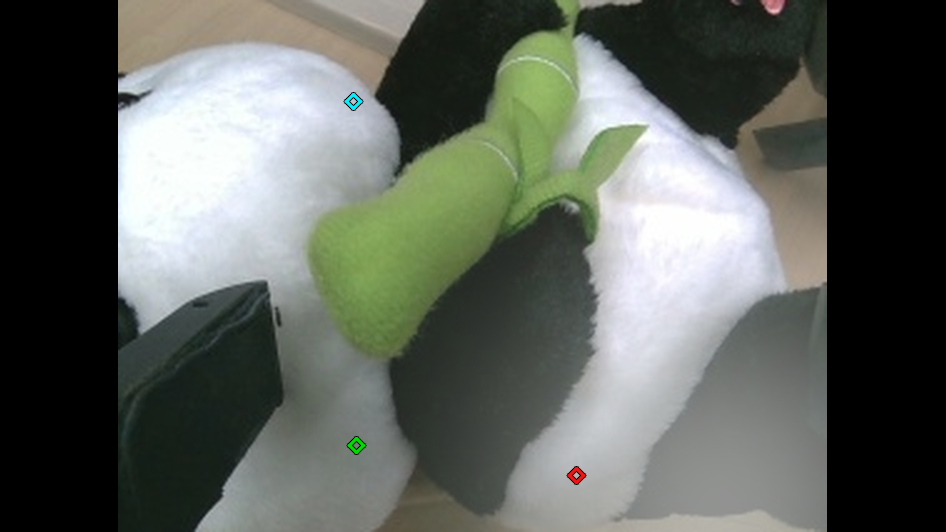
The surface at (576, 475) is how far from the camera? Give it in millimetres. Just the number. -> 114
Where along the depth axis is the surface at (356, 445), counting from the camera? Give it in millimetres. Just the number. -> 110
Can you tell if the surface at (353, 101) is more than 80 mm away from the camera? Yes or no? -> Yes.
